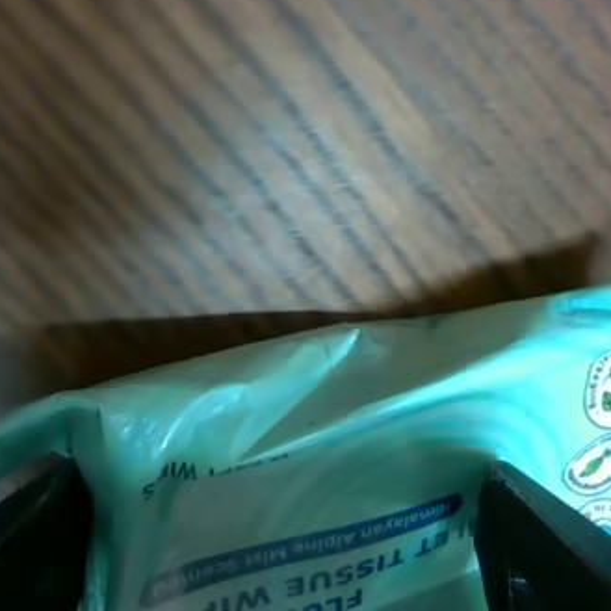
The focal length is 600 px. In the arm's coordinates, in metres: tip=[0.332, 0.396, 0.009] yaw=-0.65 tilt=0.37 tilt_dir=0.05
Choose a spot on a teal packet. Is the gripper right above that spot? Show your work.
Teal packet: at (285, 455)
Spot straight below the gripper: (281, 495)
Gap right in the image ~ -0.002 m
Gap up in the image ~ 0.011 m
Image right, in the arm's axes = (cos(yaw), sin(yaw)) = (cos(-0.65), sin(-0.65)) = (0.796, -0.605)
Image up, in the arm's axes = (-sin(yaw), cos(yaw)) = (0.605, 0.796)
Move = gap right * image right + gap up * image up = -0.002 * (0.796, -0.605) + 0.011 * (0.605, 0.796) = (0.005, 0.010) m
Target = tip + move = (0.332, 0.396) + (0.005, 0.010) = (0.337, 0.406) m
Length of the move = sqrt(0.005**2 + 0.010**2) = 0.011 m
Lined up (within 0.02 m)? 0.011 < 0.02, so yes
